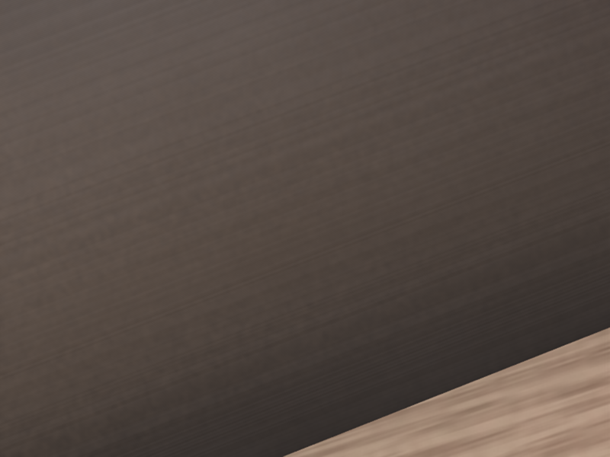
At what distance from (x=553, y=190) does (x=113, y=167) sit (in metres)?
0.116

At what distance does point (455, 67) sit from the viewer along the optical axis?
198mm

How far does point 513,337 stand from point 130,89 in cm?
14.0

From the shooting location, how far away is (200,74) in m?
0.183

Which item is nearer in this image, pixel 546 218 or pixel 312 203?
pixel 312 203

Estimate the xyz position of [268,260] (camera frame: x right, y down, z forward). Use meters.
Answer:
(-0.009, 0.008, 0.216)

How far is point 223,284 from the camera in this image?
21.6cm

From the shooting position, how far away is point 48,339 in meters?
0.212

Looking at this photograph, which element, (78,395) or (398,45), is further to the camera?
(78,395)

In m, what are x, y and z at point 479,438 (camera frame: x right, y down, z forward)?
(0.051, 0.061, 0.246)

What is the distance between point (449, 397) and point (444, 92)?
4.09 inches

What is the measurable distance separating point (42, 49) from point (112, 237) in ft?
0.159

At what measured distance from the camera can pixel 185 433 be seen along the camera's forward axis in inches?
9.58

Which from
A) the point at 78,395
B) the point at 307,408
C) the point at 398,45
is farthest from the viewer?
the point at 307,408

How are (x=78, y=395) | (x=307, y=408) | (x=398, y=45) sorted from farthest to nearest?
(x=307, y=408), (x=78, y=395), (x=398, y=45)

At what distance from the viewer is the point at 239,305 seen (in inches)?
8.73

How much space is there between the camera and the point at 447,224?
224mm

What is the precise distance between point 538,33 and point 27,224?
0.414ft

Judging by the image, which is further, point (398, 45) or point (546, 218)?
point (546, 218)

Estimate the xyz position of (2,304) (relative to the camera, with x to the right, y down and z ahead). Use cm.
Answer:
(-7.2, 1.8, 20.3)

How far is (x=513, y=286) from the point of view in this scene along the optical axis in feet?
0.799

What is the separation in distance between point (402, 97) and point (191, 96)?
4.9cm

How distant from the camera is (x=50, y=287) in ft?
0.668
